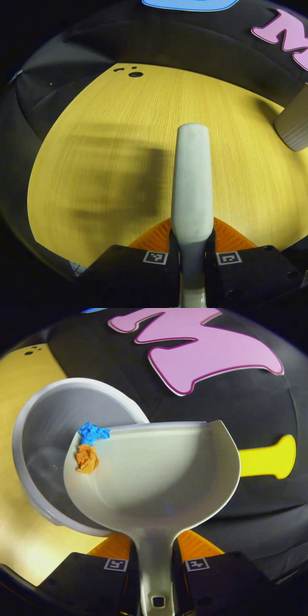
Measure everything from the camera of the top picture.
[request] What is the Euclidean distance between the wooden desktop at <109, 140> and the spot at <195, 224> (centimetres)?
[reply] 22.5 centimetres
[request] Depth estimate for the white broom handle at <192, 179>, please. Answer in centimetres.
[reply] 11.2 centimetres
[request] What's the camera depth reading for the bin at <304, 119> (centimetres)?
[reply] 20.4 centimetres
[request] The wooden desktop at <109, 140> is how far from the camera (centimetres)?
[reply] 25.9 centimetres
[request] How far away does the spot at <195, 224> sit from the point where this was shot (centimetres)?
[reply] 9.1 centimetres
[request] Find the depth of the spot at <167, 91>. Answer in centimetres.
[reply] 35.6 centimetres
[request] Is the spot at <195, 182> nearer to the camera than the spot at <117, 143>, or the other way round?
[reply] the spot at <195, 182>
[request] Next, the distance between the spot at <256, 66> and the white broom handle at <192, 179>. Answer in centimetres.
[reply] 56.1 centimetres
